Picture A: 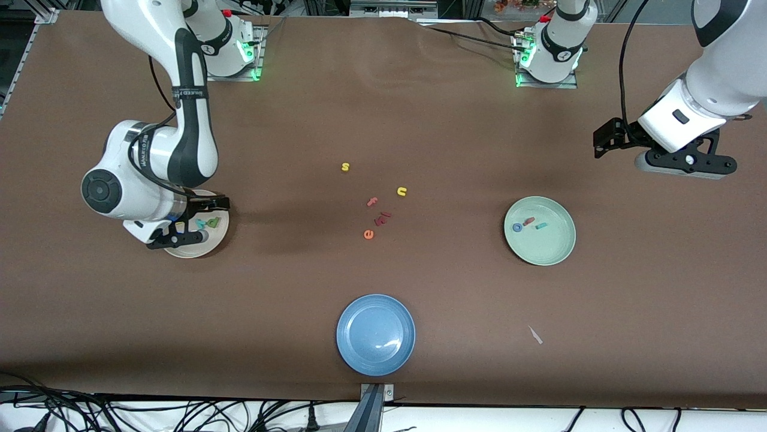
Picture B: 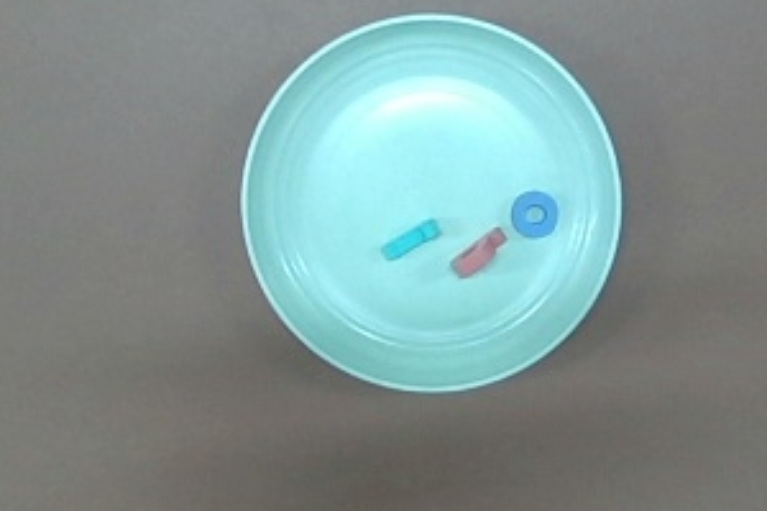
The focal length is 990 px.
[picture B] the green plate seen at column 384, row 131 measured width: 197 millimetres
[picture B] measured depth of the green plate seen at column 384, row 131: 529 millimetres
